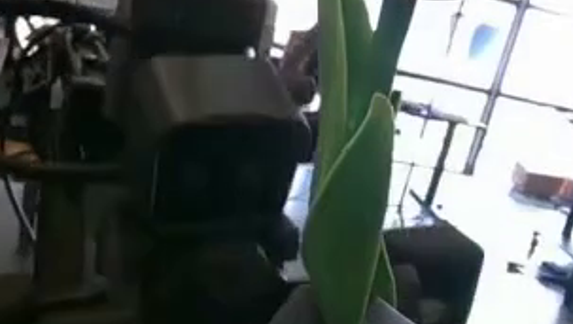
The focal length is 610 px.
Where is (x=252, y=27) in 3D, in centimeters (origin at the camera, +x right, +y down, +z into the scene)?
(-1.2, -4.8, 22.8)

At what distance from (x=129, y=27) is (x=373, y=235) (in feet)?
0.513

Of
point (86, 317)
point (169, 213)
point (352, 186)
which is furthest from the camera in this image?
point (169, 213)

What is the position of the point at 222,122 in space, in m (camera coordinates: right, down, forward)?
(-0.018, -0.011, 0.178)

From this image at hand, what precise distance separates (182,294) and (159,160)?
0.042 m

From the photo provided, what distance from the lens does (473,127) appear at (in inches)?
190.65

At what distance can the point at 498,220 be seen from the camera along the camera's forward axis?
4.677 m

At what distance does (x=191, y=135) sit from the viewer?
0.177 meters

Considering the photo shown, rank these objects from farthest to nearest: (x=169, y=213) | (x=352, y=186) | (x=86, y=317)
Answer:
(x=169, y=213), (x=86, y=317), (x=352, y=186)

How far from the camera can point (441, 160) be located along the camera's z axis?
15.835 ft

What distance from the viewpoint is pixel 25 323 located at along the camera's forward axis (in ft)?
0.509

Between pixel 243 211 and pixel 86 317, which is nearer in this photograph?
pixel 86 317

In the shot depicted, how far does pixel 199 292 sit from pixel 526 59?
499.6 centimetres

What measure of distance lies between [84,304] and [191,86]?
2.72 inches

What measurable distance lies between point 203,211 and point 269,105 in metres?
0.039

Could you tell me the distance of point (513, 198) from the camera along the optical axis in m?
4.863

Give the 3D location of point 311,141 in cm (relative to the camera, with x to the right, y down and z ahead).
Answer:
(0.8, -0.6, 19.4)

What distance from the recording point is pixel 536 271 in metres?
3.930

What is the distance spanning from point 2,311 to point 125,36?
10.4 cm

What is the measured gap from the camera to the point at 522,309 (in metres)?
3.419

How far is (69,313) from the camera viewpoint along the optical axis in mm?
155

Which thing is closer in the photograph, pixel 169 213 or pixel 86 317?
pixel 86 317
